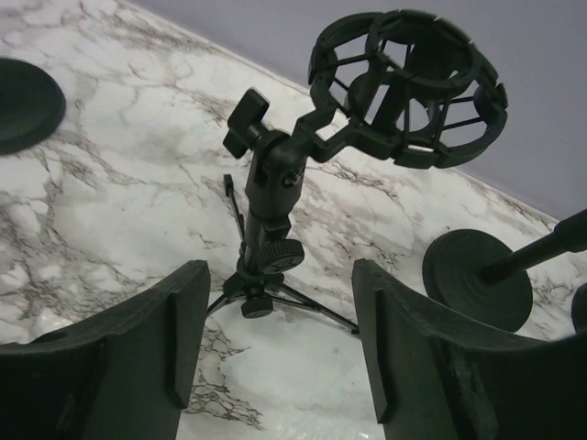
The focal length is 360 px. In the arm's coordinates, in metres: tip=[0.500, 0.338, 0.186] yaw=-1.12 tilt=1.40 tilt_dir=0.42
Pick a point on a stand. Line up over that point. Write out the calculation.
Stand: at (473, 274)
Going straight down, the gripper lands at: (249, 347)
Offset right in the picture ≈ 0.206 m
Offset up in the picture ≈ 0.068 m
Picture right, in the arm's axes = (cos(yaw), sin(yaw)) = (cos(-1.12), sin(-1.12)) = (0.436, -0.900)
Picture up, in the arm's axes = (-sin(yaw), cos(yaw)) = (0.900, 0.436)
Move = offset right × picture right + offset up × picture up = 0.206 × (0.436, -0.900) + 0.068 × (0.900, 0.436) = (0.151, -0.156) m
Target = tip + move = (0.500, 0.338) + (0.151, -0.156) = (0.651, 0.182) m
Distance to move = √(0.151² + (-0.156)²) = 0.217 m
Lined up before moving (within 0.02 m)? 0.217 ≥ 0.02, so no
